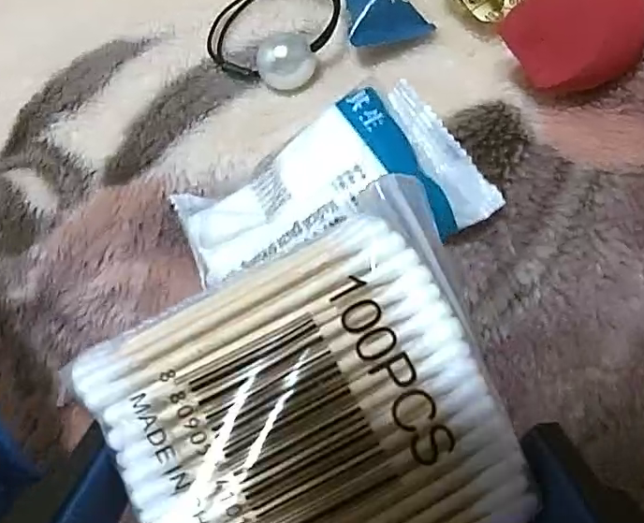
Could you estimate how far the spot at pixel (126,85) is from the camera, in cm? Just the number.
23.5
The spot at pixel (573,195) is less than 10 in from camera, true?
yes
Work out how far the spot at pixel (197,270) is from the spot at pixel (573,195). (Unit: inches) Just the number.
5.1
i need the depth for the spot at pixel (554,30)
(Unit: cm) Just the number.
16.3
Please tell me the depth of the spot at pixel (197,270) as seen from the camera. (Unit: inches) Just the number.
7.8
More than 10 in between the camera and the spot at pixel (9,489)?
no
